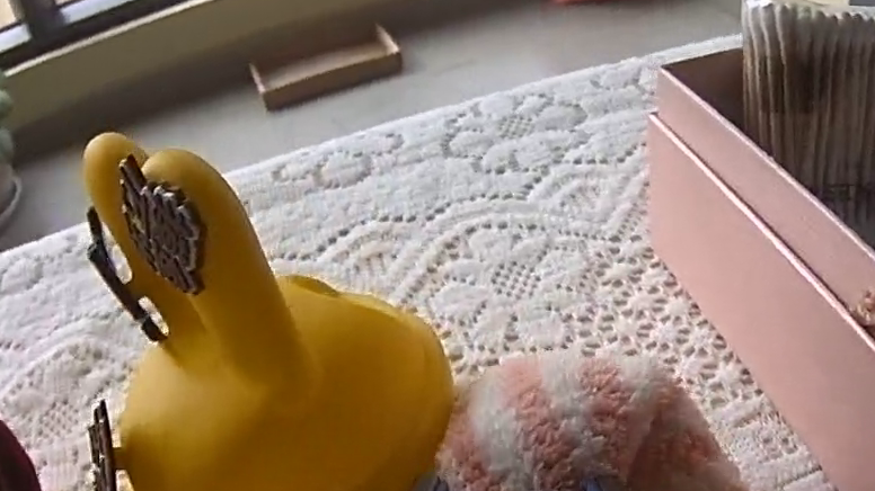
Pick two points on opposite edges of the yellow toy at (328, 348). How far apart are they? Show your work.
Real size ≈ 7.2 cm
Edge pixels: (145, 355), (441, 345)
Size in the image = √((441 - 145)² + (355 - 345)²) = 296 px
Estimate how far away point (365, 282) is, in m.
0.28
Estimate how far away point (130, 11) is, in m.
1.57
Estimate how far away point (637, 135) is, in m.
0.32
